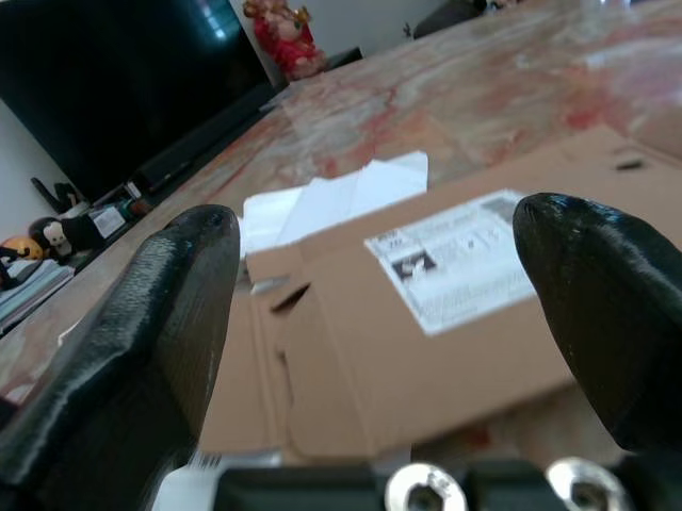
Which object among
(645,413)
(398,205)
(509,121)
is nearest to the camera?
(645,413)

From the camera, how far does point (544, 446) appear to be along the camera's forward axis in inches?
6.04

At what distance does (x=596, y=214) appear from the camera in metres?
0.077

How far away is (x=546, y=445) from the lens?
0.154m

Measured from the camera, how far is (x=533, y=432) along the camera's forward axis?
15.8cm

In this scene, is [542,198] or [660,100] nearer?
[542,198]

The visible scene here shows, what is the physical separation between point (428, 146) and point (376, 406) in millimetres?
330

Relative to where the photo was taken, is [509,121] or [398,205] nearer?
[398,205]

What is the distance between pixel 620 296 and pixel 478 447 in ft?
0.374

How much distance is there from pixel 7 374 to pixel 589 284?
50.1 cm

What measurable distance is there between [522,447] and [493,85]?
0.463 meters

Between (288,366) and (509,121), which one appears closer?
(288,366)

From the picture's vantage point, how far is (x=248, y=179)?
2.020 ft

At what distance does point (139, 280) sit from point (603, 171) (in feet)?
0.944

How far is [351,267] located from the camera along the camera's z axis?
24.7 cm

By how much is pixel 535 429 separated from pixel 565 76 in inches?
16.94

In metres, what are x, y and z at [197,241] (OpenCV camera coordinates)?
(-0.025, -0.002, 0.074)

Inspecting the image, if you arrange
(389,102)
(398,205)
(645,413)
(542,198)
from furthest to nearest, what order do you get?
1. (389,102)
2. (398,205)
3. (542,198)
4. (645,413)

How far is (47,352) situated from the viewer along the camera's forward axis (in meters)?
0.406

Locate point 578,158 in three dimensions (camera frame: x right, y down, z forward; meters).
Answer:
(0.162, -0.066, 0.296)

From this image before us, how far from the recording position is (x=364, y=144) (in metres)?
0.520

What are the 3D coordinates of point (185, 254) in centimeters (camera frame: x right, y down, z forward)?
(-2.5, 0.0, 6.9)

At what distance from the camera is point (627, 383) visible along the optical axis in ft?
0.219
